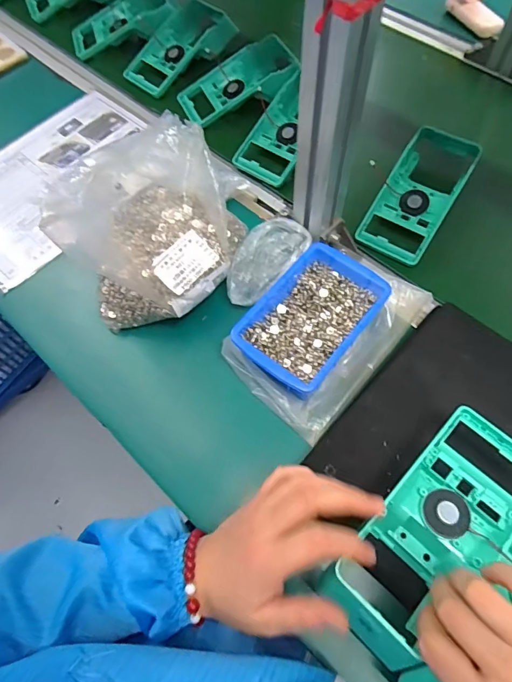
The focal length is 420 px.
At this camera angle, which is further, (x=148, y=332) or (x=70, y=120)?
(x=70, y=120)

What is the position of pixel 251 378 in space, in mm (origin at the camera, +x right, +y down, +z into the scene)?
(-5, 39, 432)

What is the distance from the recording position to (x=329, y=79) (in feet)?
1.059

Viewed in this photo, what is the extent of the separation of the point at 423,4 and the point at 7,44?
2.299 ft

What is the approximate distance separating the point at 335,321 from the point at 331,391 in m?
0.072

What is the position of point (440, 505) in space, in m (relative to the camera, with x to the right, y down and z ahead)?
(0.140, 0.125, 0.324)

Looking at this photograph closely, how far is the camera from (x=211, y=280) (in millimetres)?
437

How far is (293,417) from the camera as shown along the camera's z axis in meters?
0.412

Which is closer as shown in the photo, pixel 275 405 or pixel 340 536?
pixel 340 536

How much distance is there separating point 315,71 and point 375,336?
25.0cm

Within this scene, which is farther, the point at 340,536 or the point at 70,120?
the point at 70,120

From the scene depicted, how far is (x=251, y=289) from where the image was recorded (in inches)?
18.16

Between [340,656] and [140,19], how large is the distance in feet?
2.888

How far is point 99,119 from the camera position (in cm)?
62.0

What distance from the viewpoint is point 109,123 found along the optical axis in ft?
2.022

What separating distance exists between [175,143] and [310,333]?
22.4 centimetres

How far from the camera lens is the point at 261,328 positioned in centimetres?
42.7

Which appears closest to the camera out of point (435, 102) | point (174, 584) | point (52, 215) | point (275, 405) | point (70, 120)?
point (174, 584)

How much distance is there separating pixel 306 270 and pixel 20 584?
0.371 metres

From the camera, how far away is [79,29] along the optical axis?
705 mm

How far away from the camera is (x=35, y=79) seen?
2.250ft

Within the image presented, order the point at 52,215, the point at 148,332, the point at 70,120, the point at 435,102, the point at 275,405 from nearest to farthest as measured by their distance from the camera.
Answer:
the point at 52,215, the point at 275,405, the point at 148,332, the point at 70,120, the point at 435,102

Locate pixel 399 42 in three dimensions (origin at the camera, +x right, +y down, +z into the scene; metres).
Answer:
(0.226, -0.470, 0.669)
